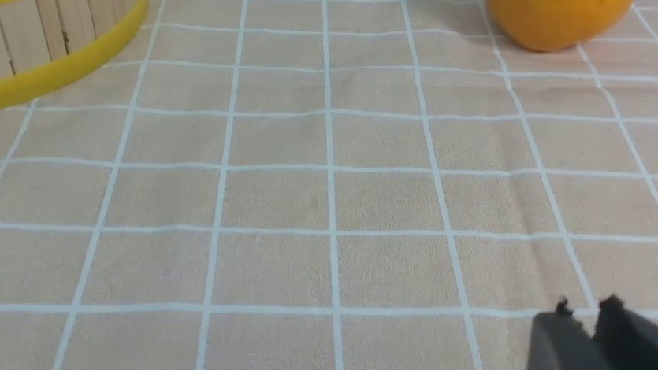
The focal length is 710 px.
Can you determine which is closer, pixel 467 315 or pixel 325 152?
pixel 467 315

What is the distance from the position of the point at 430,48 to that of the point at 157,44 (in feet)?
0.50

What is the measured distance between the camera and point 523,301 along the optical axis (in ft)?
0.90

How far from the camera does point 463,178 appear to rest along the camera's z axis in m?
0.33

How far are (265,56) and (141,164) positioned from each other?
108 millimetres

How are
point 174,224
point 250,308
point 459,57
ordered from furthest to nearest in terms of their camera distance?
point 459,57 → point 174,224 → point 250,308

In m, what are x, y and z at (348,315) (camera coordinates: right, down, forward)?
(0.007, 0.049, 0.265)

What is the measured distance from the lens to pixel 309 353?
0.25 m

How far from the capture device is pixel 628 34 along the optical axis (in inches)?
16.90

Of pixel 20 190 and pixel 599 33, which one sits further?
pixel 599 33

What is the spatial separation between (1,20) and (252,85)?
12.2cm

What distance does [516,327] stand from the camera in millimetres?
265

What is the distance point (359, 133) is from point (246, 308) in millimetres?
117

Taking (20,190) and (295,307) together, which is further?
(20,190)

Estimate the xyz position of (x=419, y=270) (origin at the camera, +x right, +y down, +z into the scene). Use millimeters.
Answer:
(36, 34, 284)

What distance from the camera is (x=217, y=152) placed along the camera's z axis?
330 mm

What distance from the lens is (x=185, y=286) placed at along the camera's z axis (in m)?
0.27

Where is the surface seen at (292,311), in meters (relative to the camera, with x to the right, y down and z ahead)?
(-0.014, 0.047, 0.265)

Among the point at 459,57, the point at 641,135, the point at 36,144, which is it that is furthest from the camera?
the point at 459,57

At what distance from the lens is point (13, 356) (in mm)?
244

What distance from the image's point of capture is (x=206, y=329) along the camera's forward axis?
0.26 meters

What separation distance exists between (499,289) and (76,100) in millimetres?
222

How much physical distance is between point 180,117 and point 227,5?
0.12m
